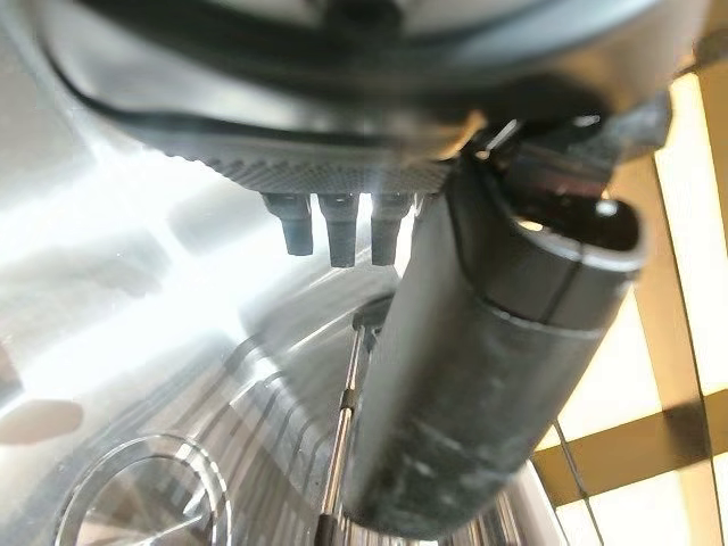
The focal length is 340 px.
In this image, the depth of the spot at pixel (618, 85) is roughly 4.8 cm.
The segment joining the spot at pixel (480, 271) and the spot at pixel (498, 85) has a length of 2.8 cm.
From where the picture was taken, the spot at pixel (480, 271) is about 5.1 cm away.
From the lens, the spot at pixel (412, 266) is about 6.7 cm away.
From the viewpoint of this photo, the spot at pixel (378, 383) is 7.5 cm away.
